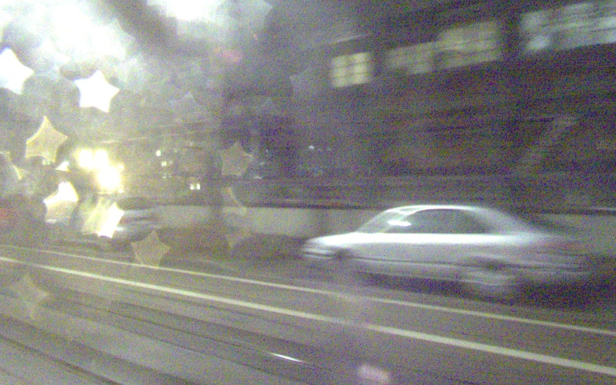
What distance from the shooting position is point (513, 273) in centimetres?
763

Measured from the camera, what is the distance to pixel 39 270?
10.2 m

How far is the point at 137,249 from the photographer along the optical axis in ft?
47.3

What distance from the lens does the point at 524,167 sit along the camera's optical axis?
60.9 feet

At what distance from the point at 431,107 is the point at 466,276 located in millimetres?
15909

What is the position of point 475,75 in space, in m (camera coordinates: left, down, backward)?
(-6.57, -4.50, -21.19)

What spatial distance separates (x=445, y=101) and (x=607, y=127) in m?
5.97

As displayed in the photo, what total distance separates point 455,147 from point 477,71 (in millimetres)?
3367

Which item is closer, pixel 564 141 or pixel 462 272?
pixel 462 272

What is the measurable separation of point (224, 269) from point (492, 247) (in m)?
5.40

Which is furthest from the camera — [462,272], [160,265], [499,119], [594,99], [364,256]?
[499,119]

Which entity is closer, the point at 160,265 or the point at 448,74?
the point at 160,265

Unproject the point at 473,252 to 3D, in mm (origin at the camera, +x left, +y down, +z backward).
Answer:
(-2425, 864, -7967)

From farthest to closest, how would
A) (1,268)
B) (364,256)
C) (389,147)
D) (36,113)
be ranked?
(389,147) → (36,113) → (1,268) → (364,256)

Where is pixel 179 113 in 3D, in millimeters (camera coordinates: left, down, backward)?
(7273, -4322, -28674)

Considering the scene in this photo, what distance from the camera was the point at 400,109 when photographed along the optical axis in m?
23.8

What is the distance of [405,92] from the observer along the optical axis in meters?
23.8

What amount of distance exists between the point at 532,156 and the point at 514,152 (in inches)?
109

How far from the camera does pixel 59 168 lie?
62.1 meters

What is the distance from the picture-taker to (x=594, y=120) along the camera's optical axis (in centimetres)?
1959

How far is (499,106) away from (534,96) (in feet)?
6.63

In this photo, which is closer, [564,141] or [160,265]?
[160,265]

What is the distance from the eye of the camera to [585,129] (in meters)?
19.8
